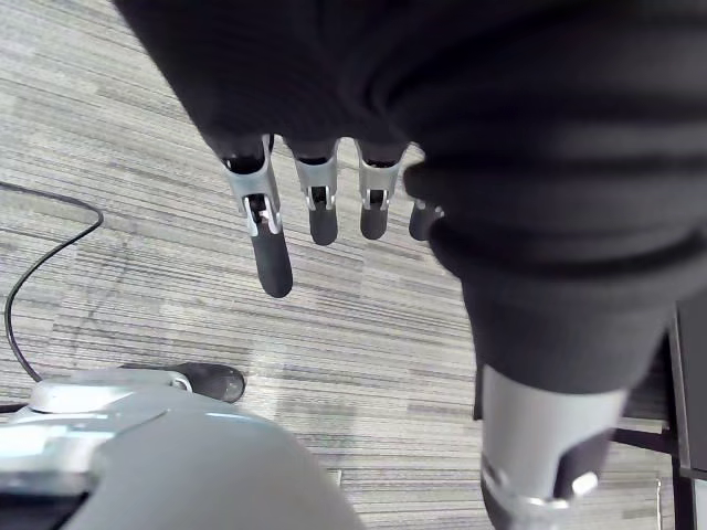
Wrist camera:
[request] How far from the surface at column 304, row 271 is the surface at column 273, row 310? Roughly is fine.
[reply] 9 cm
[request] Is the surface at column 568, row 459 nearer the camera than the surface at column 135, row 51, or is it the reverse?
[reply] The surface at column 568, row 459
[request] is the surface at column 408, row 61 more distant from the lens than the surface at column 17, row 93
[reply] No
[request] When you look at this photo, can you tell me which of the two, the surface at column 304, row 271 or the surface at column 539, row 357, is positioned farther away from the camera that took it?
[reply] The surface at column 304, row 271
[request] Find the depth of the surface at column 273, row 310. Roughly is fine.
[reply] 57 cm
